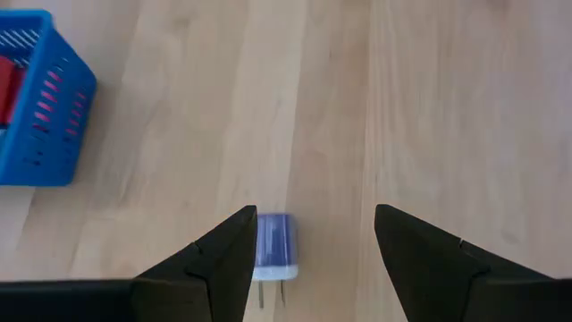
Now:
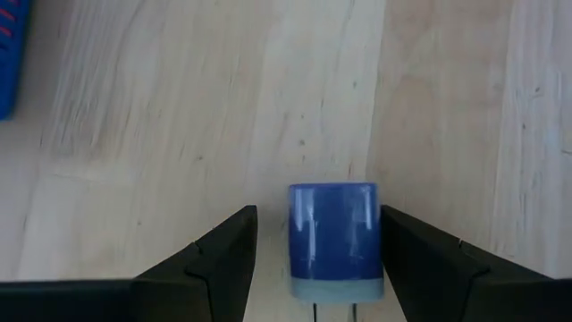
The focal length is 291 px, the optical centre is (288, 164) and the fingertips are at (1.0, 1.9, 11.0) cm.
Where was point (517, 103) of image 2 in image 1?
[372, 165]
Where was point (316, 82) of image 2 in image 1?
[256, 156]
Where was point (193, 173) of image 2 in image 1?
[182, 214]
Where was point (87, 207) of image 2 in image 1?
[115, 237]
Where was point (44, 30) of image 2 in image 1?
[95, 129]
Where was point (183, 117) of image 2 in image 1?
[177, 179]
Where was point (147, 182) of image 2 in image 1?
[154, 220]
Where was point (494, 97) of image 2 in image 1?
[359, 162]
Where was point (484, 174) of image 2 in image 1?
[354, 208]
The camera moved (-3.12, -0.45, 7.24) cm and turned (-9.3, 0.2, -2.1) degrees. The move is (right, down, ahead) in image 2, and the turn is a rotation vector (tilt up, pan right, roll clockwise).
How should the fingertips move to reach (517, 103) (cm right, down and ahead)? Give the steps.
Same point in image 1: (372, 165)
Lens distortion: small
With the camera's turn undone = (372, 165) rotated by (9.3, -0.2, 2.1) degrees = (373, 121)
Shift in x = 373 - 517 = -144 px
Pixels from centre = 373 - 288 = 85 px
Depth = (focal length · move right - pixels from centre · move ahead) / shift = (291 · (-3.12) - 85 · 7.24) / (-144) = (-907.92 - 615.4) / (-144) = -1523.32 / (-144) = 10.6 cm
Right of the camera ≈ 8.5 cm
Down from the camera ≈ -2.2 cm
Offset = (right, down, depth) - fingertips = (8.5, -2.2, 10.6) - (1.0, 1.9, 11.0) = (7.5, -4.1, -0.4) cm
Between the fingers? no
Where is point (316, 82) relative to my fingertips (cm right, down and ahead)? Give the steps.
Same point in image 1: (256, 156)
Lens distortion: small
With the camera's turn undone = (256, 156) rotated by (9.3, -0.2, 2.1) degrees = (256, 107)
Shift in x = 256 - 316 = -60 px
Pixels from centre = 256 - 288 = -32 px
Depth = (focal length · move right - pixels from centre · move ahead) / shift = (291 · (-3.12) - (-32) · 7.24) / (-60) = (-907.92 - (-231.68)) / (-60) = -676.24 / (-60) = 11.3 cm
Right of the camera = (x - centre x) · depth / focal length = (316 - 288) · 11.3 / 291 = 1.1 cm
Down from the camera = (y - centre y) · depth / focal length = (82 - 164) · 11.3 / 291 = -3.2 cm
Offset = (right, down, depth) - fingertips = (1.1, -3.2, 11.3) - (1.0, 1.9, 11.0) = (0.1, -5.1, 0.3) cm
Between the fingers? no
